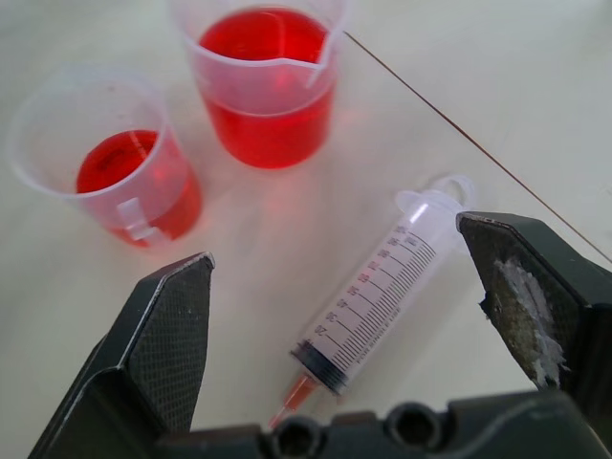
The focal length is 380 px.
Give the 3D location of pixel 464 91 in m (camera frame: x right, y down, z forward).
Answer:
(0.132, -0.111, 0.302)

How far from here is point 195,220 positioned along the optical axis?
0.247m

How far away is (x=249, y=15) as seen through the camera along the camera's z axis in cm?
23.3

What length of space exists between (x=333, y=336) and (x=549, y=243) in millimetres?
165

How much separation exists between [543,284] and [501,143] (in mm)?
259

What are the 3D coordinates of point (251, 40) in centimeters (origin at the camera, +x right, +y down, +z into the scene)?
(-3.1, -11.9, 23.6)

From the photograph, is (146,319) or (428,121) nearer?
(146,319)

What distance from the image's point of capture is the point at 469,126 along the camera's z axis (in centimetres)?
29.0

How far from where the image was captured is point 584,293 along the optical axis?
0.058m

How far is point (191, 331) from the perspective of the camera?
8.3 cm

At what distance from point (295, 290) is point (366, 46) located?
0.696 ft

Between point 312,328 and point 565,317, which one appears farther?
point 312,328

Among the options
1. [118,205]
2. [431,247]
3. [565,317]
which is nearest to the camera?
[565,317]

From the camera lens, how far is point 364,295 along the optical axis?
0.758 feet

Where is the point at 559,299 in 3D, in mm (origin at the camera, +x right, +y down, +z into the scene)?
(43, 12, 62)

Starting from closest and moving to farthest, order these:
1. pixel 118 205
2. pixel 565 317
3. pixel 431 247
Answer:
pixel 565 317
pixel 118 205
pixel 431 247

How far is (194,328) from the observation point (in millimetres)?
85

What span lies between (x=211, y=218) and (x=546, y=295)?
0.209 m

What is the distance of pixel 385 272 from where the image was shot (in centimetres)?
23.7

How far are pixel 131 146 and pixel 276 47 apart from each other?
0.361ft

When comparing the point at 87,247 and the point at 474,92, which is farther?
the point at 474,92

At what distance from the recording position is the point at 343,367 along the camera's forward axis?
0.702ft

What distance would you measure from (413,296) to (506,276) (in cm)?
16.0
